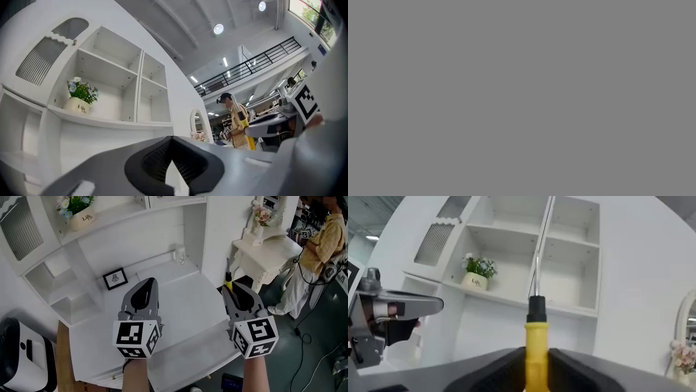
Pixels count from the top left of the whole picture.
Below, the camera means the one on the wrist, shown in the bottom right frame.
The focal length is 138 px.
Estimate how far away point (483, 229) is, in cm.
65.5
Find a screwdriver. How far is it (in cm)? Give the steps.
Pixel: (537, 385)
Opposite edges: (524, 349), (548, 348)
Size in the image = sqrt((548 - 524)^2 + (349 - 348)^2) = 24 px
True size ≈ 1.8 cm
Distance from the camera = focal length * true size / size in the image = 138 * 1.8 / 24 = 10.3 cm
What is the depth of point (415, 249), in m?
0.59
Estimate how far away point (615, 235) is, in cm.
92.2
